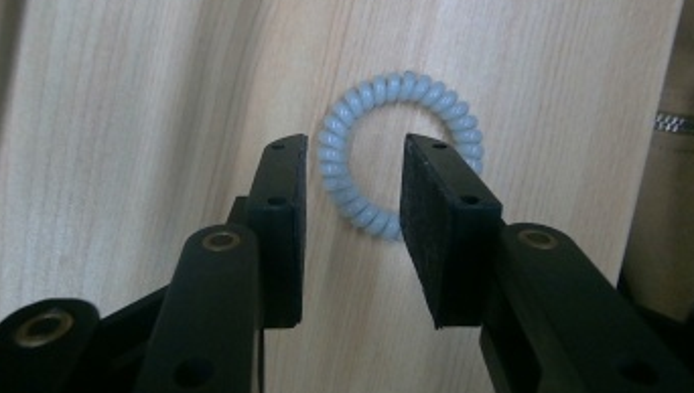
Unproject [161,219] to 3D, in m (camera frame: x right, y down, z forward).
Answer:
(-0.059, 0.007, 0.138)

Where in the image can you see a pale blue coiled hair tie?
(402, 154)

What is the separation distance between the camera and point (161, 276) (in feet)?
0.457

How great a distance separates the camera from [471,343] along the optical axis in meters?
0.153

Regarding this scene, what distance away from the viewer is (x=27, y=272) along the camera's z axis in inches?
5.29

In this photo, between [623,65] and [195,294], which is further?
[623,65]

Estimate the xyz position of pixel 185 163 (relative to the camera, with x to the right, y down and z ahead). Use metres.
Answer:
(-0.051, -0.011, 0.137)

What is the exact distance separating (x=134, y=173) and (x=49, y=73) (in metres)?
0.040

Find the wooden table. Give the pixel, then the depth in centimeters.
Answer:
(98, 90), 13.3 centimeters

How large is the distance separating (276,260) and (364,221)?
2.44 inches

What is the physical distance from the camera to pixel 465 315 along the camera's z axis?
0.280 feet

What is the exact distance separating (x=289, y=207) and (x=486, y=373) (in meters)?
0.110

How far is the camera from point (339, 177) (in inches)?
5.51

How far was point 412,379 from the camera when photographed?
5.96 inches

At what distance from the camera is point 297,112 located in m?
0.140

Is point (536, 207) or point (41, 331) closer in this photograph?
point (41, 331)

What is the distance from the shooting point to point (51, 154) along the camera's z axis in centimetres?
13.2

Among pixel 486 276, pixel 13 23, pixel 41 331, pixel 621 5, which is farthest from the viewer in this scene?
pixel 621 5
